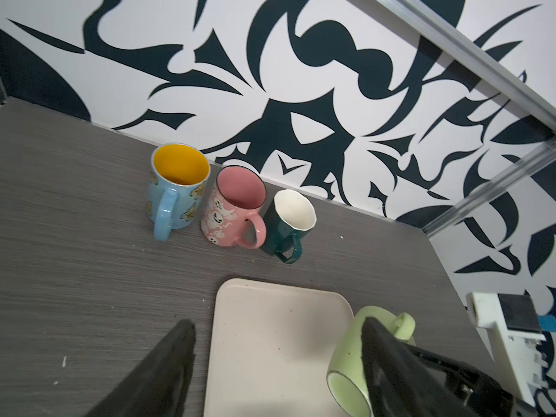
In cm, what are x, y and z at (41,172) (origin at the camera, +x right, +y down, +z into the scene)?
(-37.5, -5.4, 36.4)

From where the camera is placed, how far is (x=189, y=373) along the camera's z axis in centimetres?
8.9

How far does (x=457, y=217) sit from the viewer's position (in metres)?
0.780

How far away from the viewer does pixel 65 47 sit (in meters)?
0.390

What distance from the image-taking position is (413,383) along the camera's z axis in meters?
0.066

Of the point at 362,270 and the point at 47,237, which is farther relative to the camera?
the point at 362,270

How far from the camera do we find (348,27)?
0.403 metres

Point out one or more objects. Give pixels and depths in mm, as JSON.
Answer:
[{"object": "green mug", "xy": [349, 346], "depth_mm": 283}]

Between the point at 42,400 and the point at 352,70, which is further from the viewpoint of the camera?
the point at 352,70

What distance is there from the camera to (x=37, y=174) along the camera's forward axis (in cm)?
35.9

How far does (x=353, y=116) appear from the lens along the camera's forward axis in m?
0.530

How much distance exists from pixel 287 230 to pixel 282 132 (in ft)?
0.830

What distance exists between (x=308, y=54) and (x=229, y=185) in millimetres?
275

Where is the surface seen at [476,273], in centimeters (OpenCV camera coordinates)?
(59.7, 18.2, 71.6)

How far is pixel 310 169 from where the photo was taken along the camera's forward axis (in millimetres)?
627

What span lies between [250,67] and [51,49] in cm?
34.5

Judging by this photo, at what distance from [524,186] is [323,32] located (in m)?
0.695

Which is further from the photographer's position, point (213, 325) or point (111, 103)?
point (111, 103)
